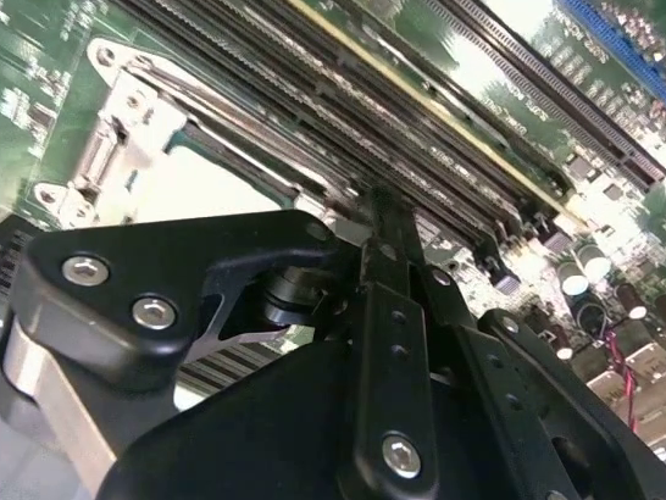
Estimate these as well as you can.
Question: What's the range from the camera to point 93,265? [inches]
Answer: Roughly 2.9 in.

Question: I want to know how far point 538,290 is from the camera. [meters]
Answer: Roughly 0.174 m.

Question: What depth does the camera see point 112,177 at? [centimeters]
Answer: Roughly 15.4 cm.

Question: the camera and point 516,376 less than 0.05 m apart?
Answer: Nope.

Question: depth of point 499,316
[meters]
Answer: Roughly 0.118 m.

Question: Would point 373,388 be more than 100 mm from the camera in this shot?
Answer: Nope.

